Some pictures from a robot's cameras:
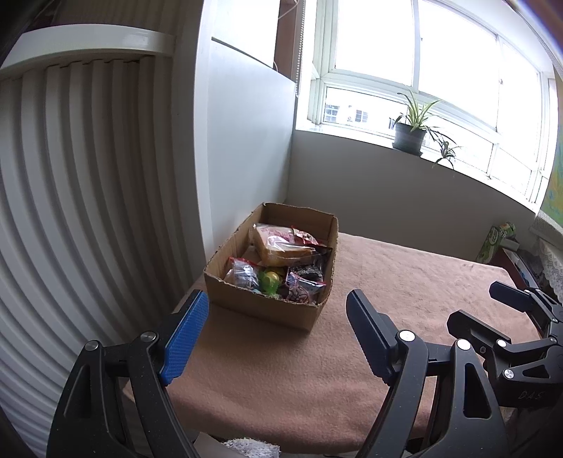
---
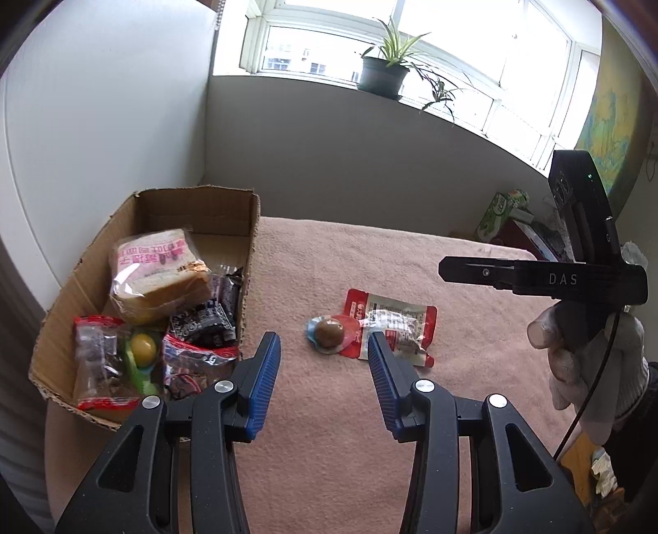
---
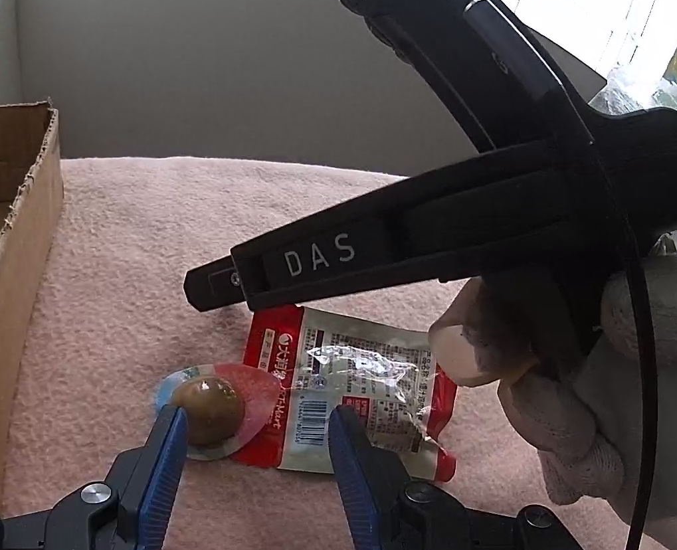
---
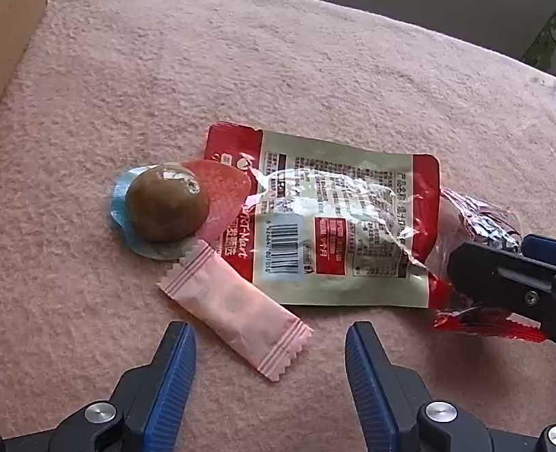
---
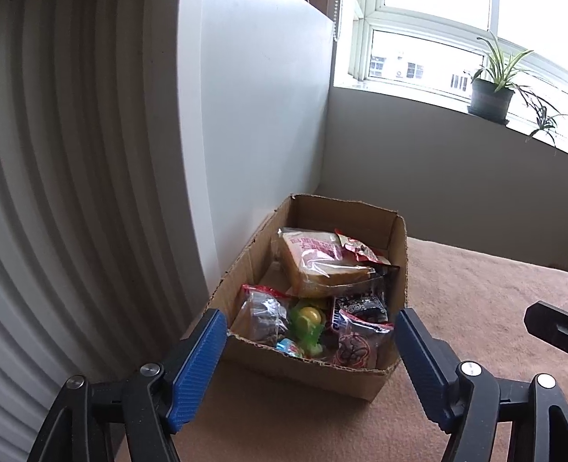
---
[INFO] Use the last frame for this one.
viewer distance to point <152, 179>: 258 millimeters
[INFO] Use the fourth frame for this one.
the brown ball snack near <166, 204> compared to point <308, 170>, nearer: the brown ball snack near <166, 204>
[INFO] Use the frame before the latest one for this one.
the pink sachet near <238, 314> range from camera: 131 millimeters
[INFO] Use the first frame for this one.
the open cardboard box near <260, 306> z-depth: 266 millimeters
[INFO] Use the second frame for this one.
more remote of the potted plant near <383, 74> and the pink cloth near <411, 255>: the potted plant
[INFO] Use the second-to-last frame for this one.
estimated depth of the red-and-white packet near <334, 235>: 152 millimeters
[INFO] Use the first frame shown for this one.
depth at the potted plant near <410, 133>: 693 millimeters
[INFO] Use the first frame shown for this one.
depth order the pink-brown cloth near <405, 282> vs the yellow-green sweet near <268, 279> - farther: the pink-brown cloth
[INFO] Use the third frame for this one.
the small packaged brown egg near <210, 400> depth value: 140 millimeters
